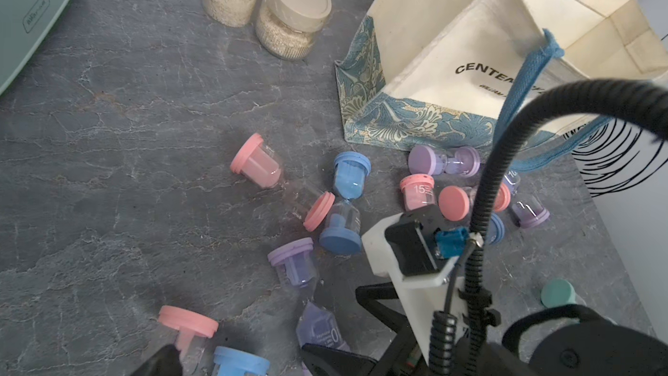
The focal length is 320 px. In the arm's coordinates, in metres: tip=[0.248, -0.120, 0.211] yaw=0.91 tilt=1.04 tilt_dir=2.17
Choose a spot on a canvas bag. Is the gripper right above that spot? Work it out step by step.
Canvas bag: pixel (488, 1)
Where the gripper would land: (219, 355)
Gap right in the picture ≈ 0.145 m
Gap up in the picture ≈ 0.239 m
Picture right, in the arm's axes = (cos(yaw), sin(yaw)) = (cos(0.91), sin(0.91)) = (0.614, 0.790)
Picture up, in the arm's axes = (-sin(yaw), cos(yaw)) = (-0.790, 0.614)
Move = gap right × picture right + gap up × picture up = 0.145 × (0.614, 0.790) + 0.239 × (-0.790, 0.614) = (-0.100, 0.261) m
Target = tip + move = (0.248, -0.120) + (-0.100, 0.261) = (0.148, 0.141) m
Distance to move = √((-0.100)² + 0.261²) = 0.280 m
Lined up (within 0.02 m)? 0.280 ≥ 0.02, so no
